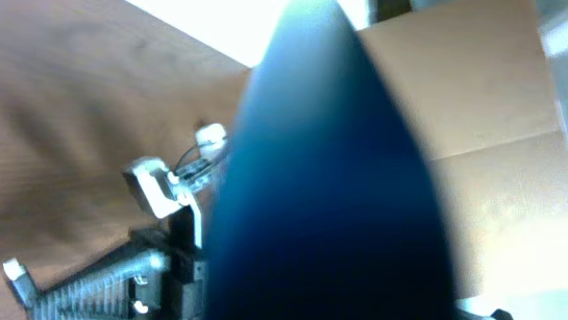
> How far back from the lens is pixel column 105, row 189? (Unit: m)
0.411
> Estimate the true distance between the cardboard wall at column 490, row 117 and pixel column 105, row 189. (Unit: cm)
90.8
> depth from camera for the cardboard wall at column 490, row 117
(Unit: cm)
87.6
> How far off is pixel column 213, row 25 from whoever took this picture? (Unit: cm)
70.6
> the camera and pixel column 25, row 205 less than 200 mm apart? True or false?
false
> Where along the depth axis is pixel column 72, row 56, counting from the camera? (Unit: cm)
41.5
